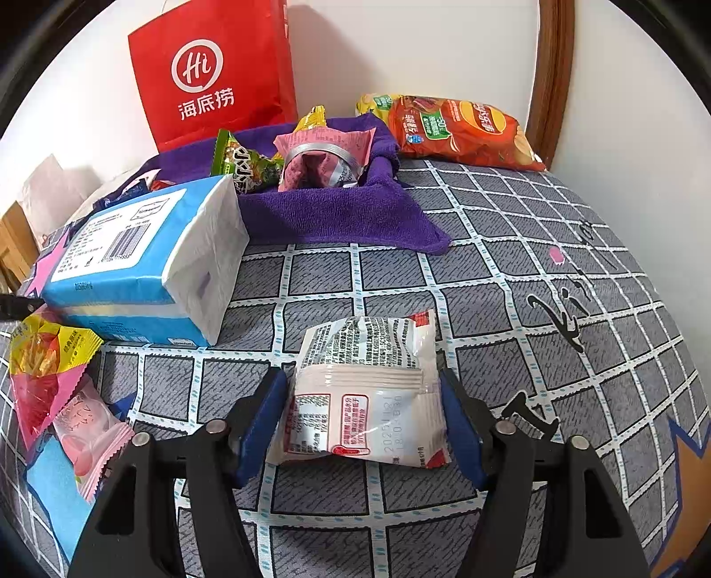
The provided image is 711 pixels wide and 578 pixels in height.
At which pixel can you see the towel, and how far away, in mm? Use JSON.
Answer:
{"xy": [337, 213], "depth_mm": 164}

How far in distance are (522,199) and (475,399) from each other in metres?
0.23

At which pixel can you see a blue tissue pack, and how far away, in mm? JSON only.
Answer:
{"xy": [142, 262], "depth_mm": 92}

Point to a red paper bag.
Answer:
(213, 75)

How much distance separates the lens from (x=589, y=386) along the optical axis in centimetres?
10.5

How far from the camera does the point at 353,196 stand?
156 millimetres

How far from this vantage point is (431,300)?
0.478 ft

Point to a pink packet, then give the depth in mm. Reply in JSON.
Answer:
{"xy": [324, 155], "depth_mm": 177}

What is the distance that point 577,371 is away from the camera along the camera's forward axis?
0.11m

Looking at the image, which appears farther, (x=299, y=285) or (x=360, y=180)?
(x=360, y=180)

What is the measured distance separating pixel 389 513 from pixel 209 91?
1.513 ft

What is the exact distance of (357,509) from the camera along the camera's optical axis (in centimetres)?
8.2

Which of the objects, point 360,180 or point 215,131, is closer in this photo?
point 360,180

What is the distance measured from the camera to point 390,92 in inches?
14.77

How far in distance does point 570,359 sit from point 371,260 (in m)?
0.14

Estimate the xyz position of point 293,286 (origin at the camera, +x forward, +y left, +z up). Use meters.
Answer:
(0.156, 0.040, 0.009)

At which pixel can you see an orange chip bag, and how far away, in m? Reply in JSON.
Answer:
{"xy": [462, 133], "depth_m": 0.251}

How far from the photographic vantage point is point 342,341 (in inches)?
4.32

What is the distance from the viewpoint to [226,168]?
0.19 m

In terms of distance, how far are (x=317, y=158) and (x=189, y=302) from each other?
13.5cm

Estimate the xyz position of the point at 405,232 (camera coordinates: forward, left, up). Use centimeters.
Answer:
(17.1, -2.8, 4.5)

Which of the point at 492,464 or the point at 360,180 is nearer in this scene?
the point at 492,464

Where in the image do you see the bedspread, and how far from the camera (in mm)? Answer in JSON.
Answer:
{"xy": [511, 311], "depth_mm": 139}
